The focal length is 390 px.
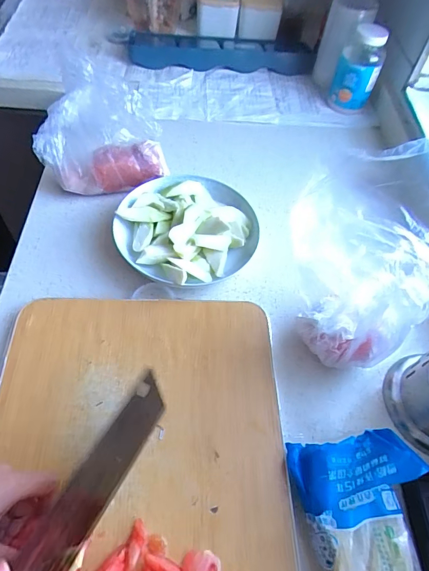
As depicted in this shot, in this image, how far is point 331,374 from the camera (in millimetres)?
473

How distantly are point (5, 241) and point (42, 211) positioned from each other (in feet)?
2.691

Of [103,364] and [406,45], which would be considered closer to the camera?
[103,364]

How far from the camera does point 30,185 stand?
100.1cm

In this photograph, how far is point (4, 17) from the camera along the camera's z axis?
0.951 meters

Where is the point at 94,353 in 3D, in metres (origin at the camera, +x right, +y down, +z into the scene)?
(-0.135, 0.077, 0.442)

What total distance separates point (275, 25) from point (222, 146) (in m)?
0.420

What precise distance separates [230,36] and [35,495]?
98.1 centimetres

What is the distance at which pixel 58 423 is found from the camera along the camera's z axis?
0.396 meters

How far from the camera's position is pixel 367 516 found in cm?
34.8

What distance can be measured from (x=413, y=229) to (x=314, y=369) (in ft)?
0.738

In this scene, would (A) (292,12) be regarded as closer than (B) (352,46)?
No

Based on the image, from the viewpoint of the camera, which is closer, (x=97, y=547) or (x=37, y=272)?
(x=97, y=547)

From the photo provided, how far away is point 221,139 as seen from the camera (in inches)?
28.30

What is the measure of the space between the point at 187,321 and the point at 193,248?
10.8 centimetres

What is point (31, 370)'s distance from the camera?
0.426 metres

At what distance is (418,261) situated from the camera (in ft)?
1.039

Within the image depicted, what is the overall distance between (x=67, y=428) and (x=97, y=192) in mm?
342

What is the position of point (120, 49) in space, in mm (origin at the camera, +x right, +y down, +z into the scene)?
(-210, -527, 878)

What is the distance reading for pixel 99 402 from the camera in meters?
0.410

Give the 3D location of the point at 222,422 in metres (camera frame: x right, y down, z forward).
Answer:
(0.009, 0.143, 0.410)

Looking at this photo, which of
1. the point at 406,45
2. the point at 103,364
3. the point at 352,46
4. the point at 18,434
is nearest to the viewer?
the point at 18,434

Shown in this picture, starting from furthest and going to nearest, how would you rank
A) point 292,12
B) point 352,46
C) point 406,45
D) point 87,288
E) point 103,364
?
point 292,12, point 352,46, point 406,45, point 87,288, point 103,364
